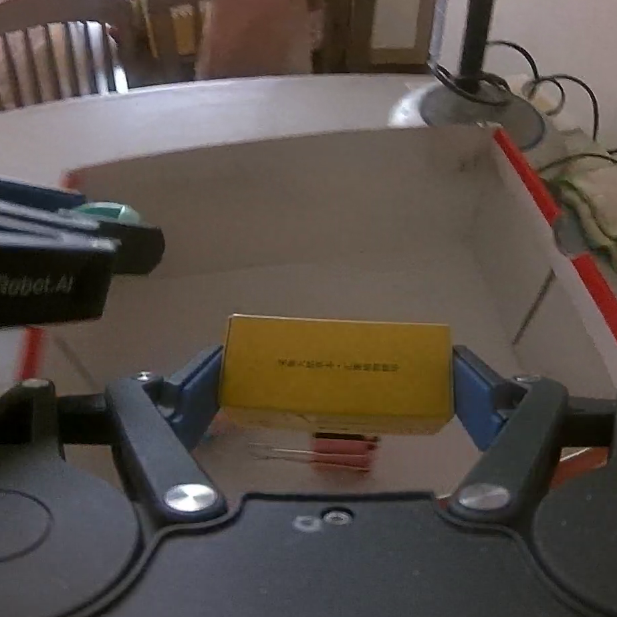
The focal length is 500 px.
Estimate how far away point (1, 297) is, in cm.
8.6
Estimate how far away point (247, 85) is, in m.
0.528
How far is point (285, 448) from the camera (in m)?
0.256
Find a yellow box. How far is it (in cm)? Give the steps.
Pixel: (303, 374)
Edge pixels: (222, 370), (451, 381)
Span in pixels = sqrt((451 - 222)^2 + (381 - 370)^2) = 229 px
True span ≈ 5.9 cm
Distance from the camera = focal length * true span / span in pixels = 500 * 5.9 / 229 = 12.9 cm
